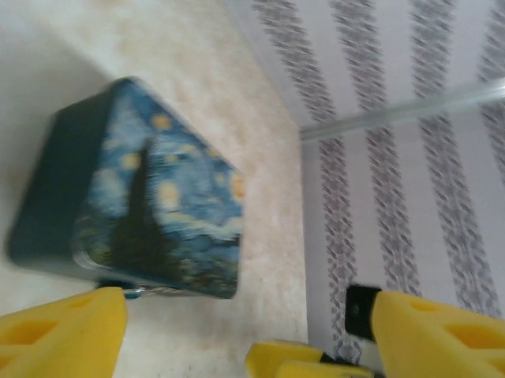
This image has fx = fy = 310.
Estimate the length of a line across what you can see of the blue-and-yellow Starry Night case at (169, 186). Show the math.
Real size ≈ 18.2 cm
Edge pixels: (36, 168), (243, 197)
Apparent size = √((243 - 36)² + (197 - 168)²) = 209 px
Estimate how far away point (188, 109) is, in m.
0.400
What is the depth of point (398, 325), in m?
0.080
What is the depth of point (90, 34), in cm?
27.5
